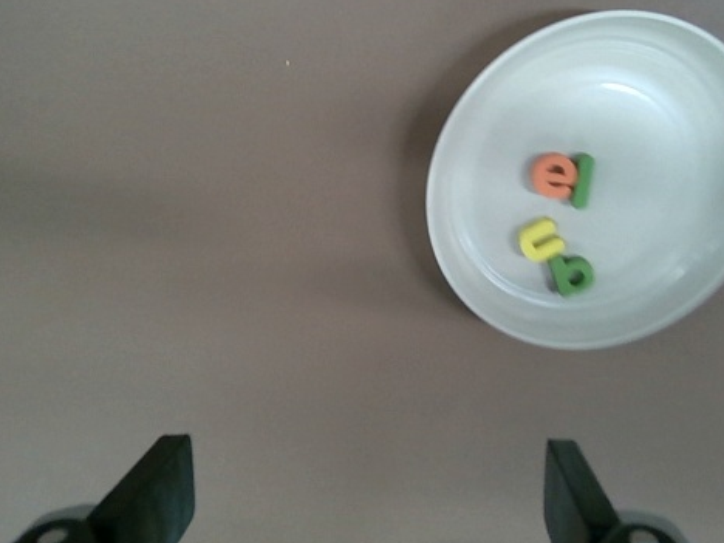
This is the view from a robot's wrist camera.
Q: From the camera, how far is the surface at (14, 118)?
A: Depth: 331 millimeters.
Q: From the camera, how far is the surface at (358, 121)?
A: Depth: 330 millimeters.
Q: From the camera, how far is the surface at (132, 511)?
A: Depth: 125 millimeters.
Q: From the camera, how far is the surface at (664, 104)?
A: Depth: 318 millimeters.
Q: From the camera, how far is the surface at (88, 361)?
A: Depth: 398 millimeters.
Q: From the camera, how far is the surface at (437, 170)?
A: Depth: 318 millimeters.
